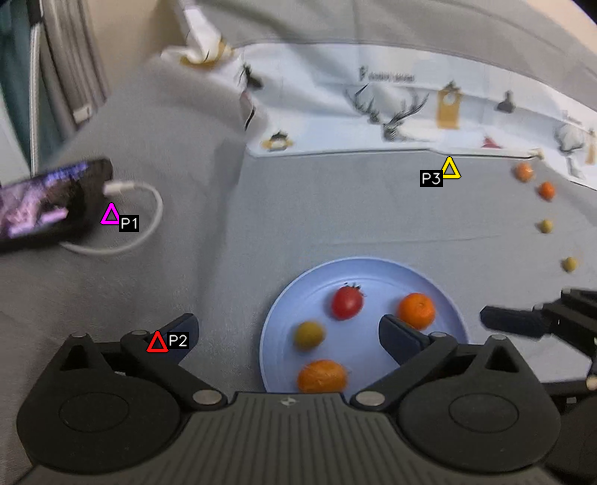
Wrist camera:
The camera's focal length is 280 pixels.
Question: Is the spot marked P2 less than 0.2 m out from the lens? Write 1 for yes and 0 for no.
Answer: 1

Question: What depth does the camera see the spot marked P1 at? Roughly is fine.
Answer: around 0.16 m

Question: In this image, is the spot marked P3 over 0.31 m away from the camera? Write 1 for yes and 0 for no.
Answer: 1

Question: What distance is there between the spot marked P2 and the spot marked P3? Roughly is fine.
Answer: around 0.52 m

